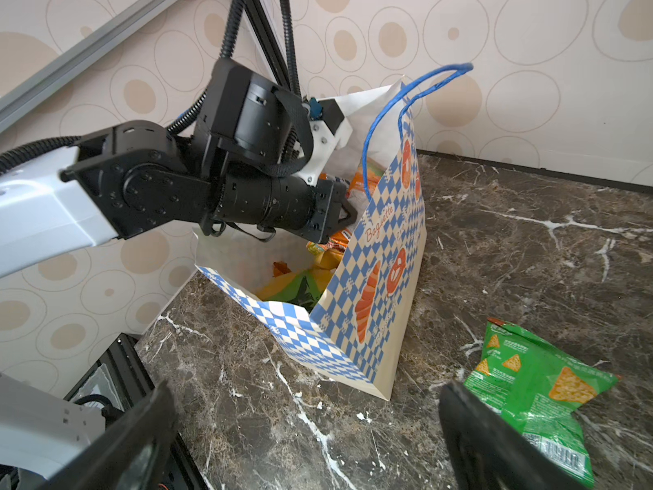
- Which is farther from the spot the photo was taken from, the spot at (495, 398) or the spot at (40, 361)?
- the spot at (40, 361)
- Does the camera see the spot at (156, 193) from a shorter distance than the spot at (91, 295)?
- yes
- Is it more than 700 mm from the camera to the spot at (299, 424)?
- no
